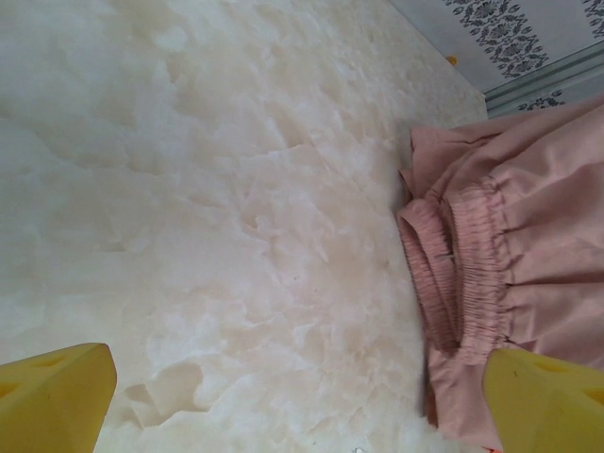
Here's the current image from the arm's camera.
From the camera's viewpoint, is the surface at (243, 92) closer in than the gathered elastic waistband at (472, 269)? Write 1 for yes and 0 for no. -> 1
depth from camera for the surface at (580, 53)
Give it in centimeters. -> approx. 61.7 cm
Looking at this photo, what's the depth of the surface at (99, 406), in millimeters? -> approx. 89 mm
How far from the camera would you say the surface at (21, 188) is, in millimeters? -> approx. 158 mm
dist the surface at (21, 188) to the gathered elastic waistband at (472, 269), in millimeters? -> approx. 318 mm
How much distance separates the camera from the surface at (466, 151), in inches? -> approx. 14.2 in
